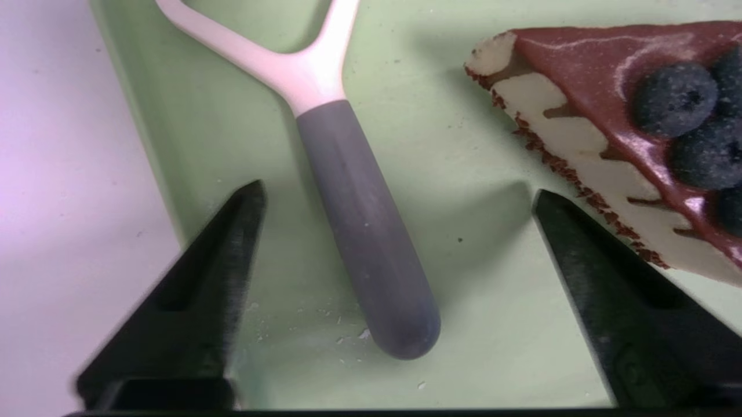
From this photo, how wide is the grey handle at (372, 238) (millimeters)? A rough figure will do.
Approximately 22 mm.
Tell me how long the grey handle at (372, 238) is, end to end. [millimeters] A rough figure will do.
It comes to about 85 mm.
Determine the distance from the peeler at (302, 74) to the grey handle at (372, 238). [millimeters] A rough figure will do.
The distance is about 54 mm.
